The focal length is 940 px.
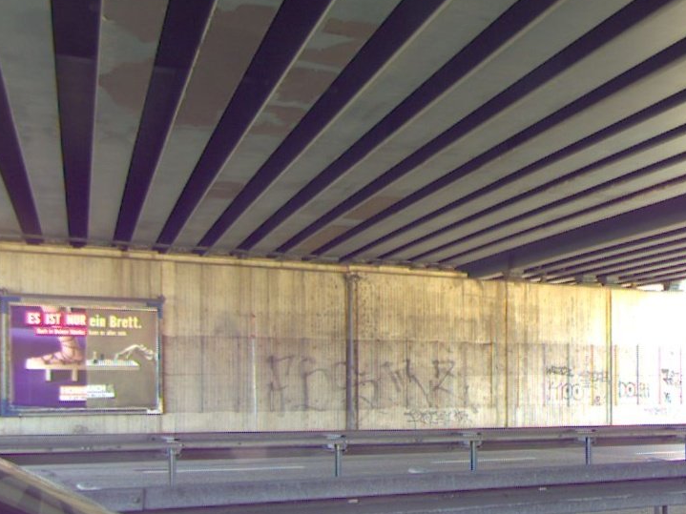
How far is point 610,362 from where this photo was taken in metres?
31.5

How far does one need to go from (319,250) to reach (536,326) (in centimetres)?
774

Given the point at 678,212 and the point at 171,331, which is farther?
the point at 171,331

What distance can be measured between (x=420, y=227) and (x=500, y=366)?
24.9 ft

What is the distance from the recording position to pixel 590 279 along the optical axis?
3149 cm

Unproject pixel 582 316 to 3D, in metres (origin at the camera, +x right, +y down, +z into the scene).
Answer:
(8.16, 1.89, 31.25)

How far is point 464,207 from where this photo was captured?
20965 mm

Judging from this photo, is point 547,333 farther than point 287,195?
Yes

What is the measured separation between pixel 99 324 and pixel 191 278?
264 centimetres

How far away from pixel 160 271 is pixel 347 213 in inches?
251

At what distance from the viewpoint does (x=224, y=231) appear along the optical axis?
25.0m

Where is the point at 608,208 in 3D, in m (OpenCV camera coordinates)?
(5.98, -1.08, 20.88)

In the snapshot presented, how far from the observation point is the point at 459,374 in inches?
1145

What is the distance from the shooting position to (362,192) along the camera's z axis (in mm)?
19781

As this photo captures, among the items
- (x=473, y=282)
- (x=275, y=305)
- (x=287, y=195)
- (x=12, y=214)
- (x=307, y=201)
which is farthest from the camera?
(x=473, y=282)

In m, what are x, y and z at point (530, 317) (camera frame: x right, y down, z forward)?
(6.13, 1.87, 30.33)

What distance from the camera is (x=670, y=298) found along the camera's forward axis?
3291 centimetres

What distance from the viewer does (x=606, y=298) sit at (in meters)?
31.7

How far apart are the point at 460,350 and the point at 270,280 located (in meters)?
6.43

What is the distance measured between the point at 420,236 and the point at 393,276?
3160 mm

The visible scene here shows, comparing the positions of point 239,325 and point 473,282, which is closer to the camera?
point 239,325

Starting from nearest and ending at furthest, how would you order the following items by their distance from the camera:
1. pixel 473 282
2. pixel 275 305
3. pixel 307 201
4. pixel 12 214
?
pixel 307 201 < pixel 12 214 < pixel 275 305 < pixel 473 282

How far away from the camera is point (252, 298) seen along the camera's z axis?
26.7 m
